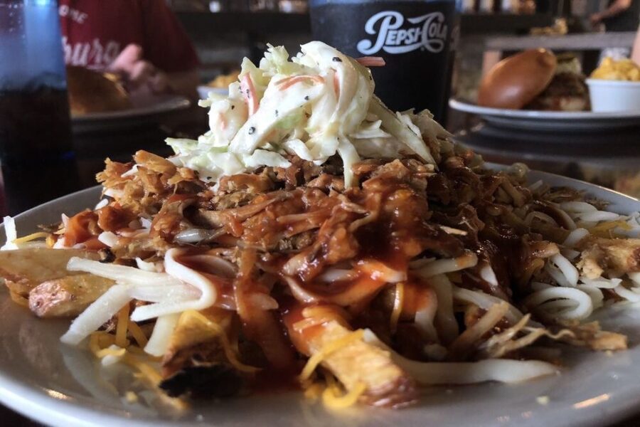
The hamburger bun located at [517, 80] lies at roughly 0.927 m from the camera.
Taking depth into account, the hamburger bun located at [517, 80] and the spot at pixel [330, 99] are 0.507 m apart.
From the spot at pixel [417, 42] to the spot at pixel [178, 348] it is 0.352 m.
